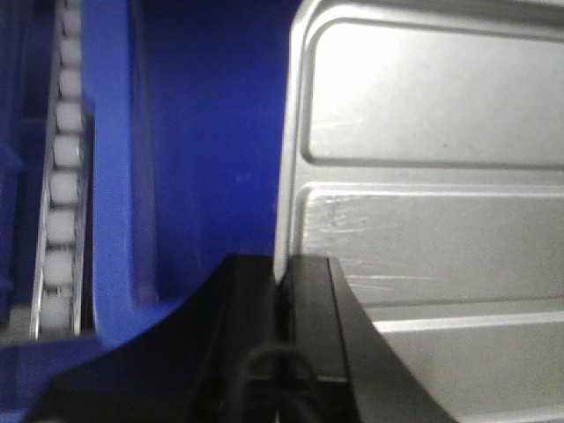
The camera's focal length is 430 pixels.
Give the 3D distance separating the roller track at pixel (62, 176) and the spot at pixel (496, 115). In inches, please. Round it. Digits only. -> 14
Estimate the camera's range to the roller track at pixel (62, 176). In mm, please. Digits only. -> 376
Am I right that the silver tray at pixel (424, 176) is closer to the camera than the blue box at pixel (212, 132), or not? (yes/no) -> yes
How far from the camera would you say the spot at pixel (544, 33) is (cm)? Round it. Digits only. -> 14
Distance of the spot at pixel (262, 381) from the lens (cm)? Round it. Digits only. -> 7
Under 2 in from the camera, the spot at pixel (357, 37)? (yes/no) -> no
